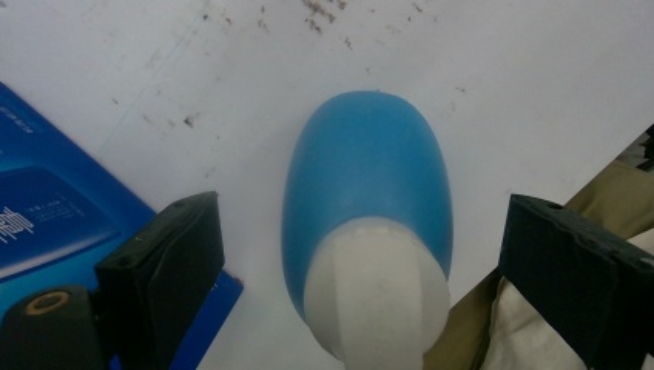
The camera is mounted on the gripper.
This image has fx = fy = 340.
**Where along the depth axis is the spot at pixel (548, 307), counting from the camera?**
about 8.0 centimetres

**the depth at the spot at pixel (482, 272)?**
about 27.2 centimetres

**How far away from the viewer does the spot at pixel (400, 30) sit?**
about 23.7 centimetres

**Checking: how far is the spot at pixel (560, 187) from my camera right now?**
about 25.6 centimetres

